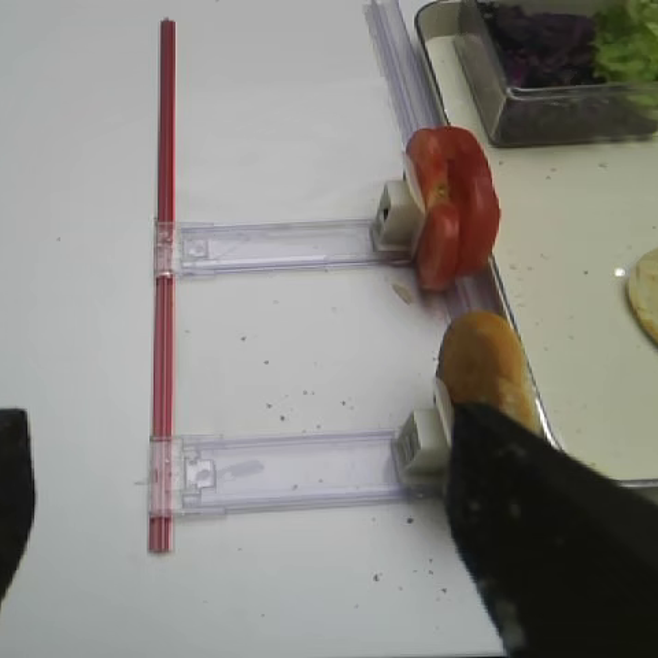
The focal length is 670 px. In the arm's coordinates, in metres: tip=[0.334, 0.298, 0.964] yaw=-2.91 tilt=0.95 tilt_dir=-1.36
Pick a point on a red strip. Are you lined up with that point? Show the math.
Red strip: pixel (161, 533)
Spot straight below the gripper: (229, 620)
Error right in the image ≈ -0.032 m
Error up in the image ≈ 0.036 m
Image right, in the arm's axes = (cos(yaw), sin(yaw)) = (cos(-2.91), sin(-2.91)) = (-0.973, -0.230)
Image up, in the arm's axes = (-sin(yaw), cos(yaw)) = (0.230, -0.973)
Move = error right * image right + error up * image up = -0.032 * (-0.973, -0.230) + 0.036 * (0.230, -0.973) = (0.039, -0.028) m
New position = tip + move = (0.334, 0.298) + (0.039, -0.028) = (0.373, 0.270) m
Length of the move = sqrt(0.039^2 + (-0.028)^2) = 0.048 m
Lined up (within 0.02 m)? 0.048 >= 0.02, so no
